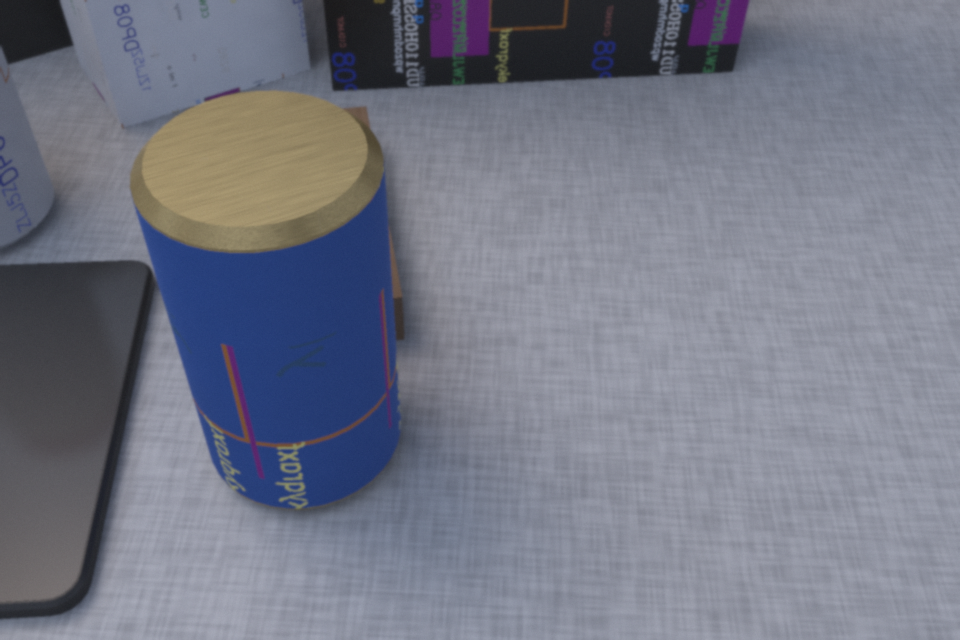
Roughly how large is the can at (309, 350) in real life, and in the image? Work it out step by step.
Real size ≈ 13.1 cm
Edge pixels: (232, 94), (353, 493)
Size in the image = √((353 - 232)² + (493 - 94)²) = 417 px
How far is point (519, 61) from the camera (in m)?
0.492
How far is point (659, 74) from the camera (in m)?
0.507
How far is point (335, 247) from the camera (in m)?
0.250
